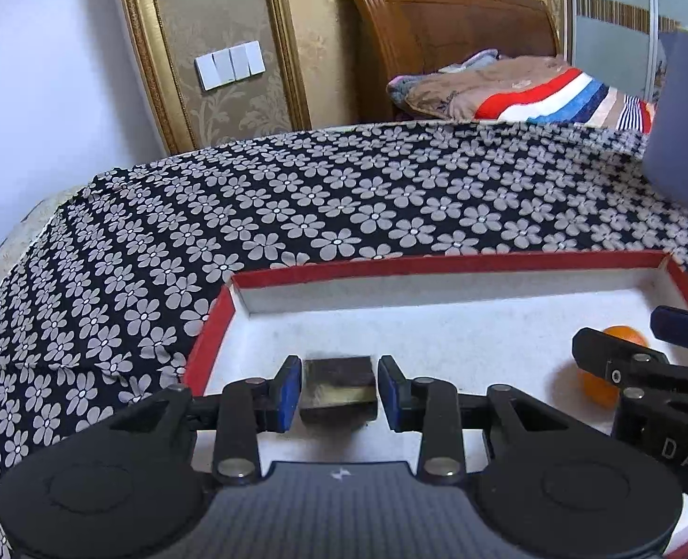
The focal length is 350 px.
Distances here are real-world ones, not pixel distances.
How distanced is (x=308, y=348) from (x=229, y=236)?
15.8 cm

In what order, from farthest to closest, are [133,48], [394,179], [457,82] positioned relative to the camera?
1. [457,82]
2. [133,48]
3. [394,179]

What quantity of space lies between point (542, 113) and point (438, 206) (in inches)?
35.40

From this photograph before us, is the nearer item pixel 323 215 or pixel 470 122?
pixel 323 215

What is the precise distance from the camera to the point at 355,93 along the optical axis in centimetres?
104.9

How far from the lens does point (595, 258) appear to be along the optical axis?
0.616ft

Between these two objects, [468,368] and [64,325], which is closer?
[468,368]

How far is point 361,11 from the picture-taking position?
0.829 metres

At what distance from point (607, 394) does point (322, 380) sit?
0.150 m

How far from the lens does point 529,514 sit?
0.042m

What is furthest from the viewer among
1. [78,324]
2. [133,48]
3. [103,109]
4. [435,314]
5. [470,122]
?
[103,109]

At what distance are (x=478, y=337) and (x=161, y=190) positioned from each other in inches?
16.17

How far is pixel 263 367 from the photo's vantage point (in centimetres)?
19.9

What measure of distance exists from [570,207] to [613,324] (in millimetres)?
152

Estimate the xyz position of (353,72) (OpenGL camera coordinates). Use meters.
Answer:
(0.032, 0.673, -1.004)

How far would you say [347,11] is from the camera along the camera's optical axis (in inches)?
34.44

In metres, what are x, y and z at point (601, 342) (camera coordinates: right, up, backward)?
(0.120, -0.029, -0.129)

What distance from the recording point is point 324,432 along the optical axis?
168 millimetres

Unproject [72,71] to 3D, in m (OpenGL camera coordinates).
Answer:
(-0.633, 0.488, -0.524)

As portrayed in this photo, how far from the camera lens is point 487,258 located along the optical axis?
0.195 metres

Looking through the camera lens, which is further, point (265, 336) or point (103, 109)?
point (103, 109)

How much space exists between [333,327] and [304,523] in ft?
0.551

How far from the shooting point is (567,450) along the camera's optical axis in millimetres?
56
